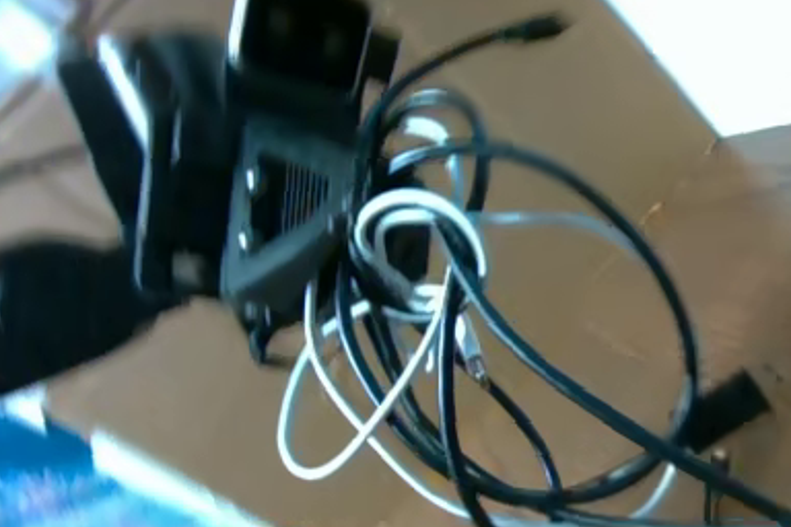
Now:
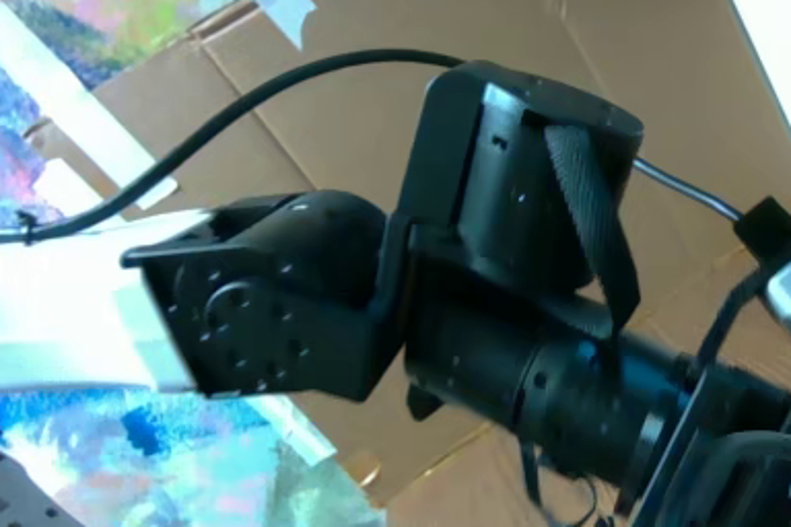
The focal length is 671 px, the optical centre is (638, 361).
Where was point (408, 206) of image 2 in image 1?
moved
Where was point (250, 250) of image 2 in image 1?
moved
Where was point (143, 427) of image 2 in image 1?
out of view
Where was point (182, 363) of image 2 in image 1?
moved
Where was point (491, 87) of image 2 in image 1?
moved
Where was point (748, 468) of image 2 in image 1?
moved
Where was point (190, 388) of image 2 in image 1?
moved
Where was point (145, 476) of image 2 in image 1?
out of view
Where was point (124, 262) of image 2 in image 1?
moved
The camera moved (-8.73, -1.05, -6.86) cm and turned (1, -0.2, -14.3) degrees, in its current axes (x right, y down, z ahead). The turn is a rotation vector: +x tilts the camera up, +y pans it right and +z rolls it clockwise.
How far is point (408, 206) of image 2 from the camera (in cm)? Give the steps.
In image 1: it moved, so can't triangulate
Depth ≈ 22.1 cm
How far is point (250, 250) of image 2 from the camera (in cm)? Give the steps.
In image 1: it moved, so can't triangulate
Depth ≈ 21.3 cm
